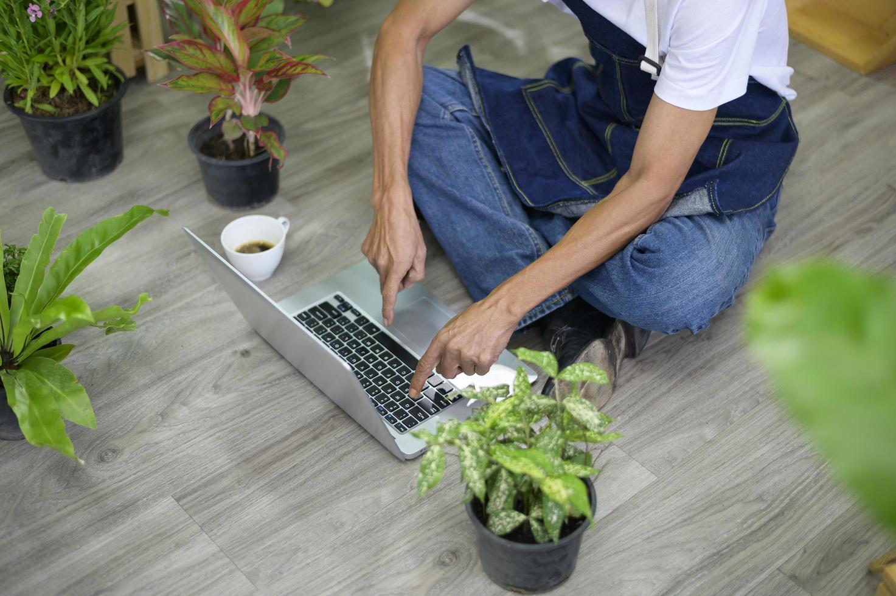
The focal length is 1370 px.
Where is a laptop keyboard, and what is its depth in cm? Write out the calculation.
Pixel: (377, 362)
Edges: (314, 304), (435, 414)
Apparent span = sqrt((435 - 314)^2 + (414 - 304)^2) = 164 px
Actual span ≈ 19.1 cm
Distance from the camera = focal length * actual span / apparent span = 1370 * 19.1 / 164 = 159.6 cm
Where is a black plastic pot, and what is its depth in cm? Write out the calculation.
Pixel: (528, 556)
Edges: (479, 561), (578, 550)
Apparent span = sqrt((578 - 479)^2 + (561 - 550)^2) = 100 px
Actual span ≈ 9.9 cm
Distance from the camera = focal length * actual span / apparent span = 1370 * 9.9 / 100 = 135.6 cm
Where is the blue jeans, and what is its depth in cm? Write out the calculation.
Pixel: (520, 233)
Edges: (410, 163), (733, 298)
Apparent span = sqrt((733 - 410)^2 + (298 - 163)^2) = 350 px
Actual span ≈ 42.8 cm
Distance from the camera = focal length * actual span / apparent span = 1370 * 42.8 / 350 = 167.5 cm
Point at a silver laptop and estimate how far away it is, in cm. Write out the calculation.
Pixel: (356, 346)
Edges: (184, 230), (466, 416)
Apparent span = sqrt((466 - 184)^2 + (416 - 230)^2) = 338 px
Actual span ≈ 39.5 cm
Distance from the camera = focal length * actual span / apparent span = 1370 * 39.5 / 338 = 160.1 cm
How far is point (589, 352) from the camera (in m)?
1.592
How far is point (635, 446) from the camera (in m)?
1.571
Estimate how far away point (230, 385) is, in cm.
163.5
